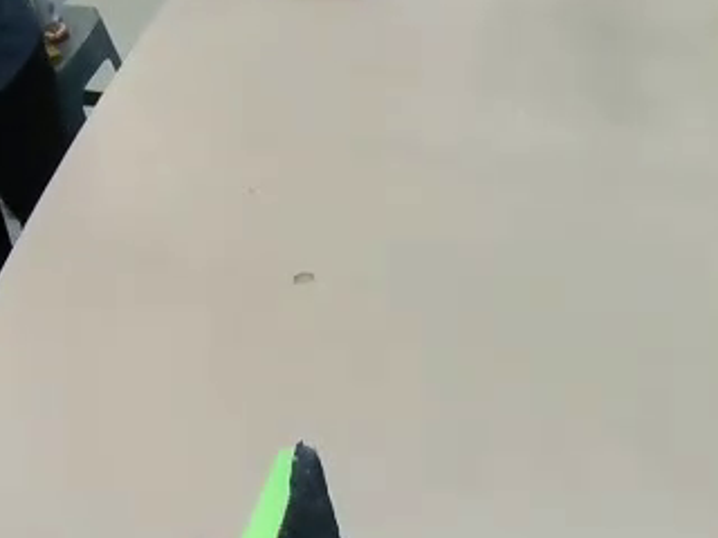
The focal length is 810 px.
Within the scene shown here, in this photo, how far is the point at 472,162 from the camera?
65.3cm

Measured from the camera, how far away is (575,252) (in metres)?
0.592

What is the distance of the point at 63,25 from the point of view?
1591 mm

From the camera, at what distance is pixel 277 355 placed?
0.552 m

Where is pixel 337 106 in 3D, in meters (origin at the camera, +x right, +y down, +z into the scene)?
(-0.020, -0.142, 0.702)

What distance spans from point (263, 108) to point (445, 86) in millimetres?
164

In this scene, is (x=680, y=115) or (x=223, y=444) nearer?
(x=223, y=444)

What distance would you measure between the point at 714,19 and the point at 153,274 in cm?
61.7

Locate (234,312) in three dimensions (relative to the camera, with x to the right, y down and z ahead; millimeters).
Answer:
(-89, 31, 575)

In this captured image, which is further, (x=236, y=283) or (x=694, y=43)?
(x=694, y=43)

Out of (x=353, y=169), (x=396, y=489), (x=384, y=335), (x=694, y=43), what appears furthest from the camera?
(x=694, y=43)

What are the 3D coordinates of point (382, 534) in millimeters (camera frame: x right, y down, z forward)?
(11, 160, 472)

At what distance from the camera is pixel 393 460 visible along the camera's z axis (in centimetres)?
50.1

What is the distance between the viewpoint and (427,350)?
1.796 ft

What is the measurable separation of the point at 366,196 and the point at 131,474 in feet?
0.916

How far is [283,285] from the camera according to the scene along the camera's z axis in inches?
23.11

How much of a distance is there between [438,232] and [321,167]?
0.380 feet

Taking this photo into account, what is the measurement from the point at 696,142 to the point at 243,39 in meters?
0.440

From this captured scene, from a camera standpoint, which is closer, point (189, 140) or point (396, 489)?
point (396, 489)

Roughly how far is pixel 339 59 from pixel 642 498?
47.7 cm

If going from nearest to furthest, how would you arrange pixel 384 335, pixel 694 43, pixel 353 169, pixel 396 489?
pixel 396 489
pixel 384 335
pixel 353 169
pixel 694 43

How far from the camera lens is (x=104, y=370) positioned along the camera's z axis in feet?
1.805

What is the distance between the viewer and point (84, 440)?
518 millimetres
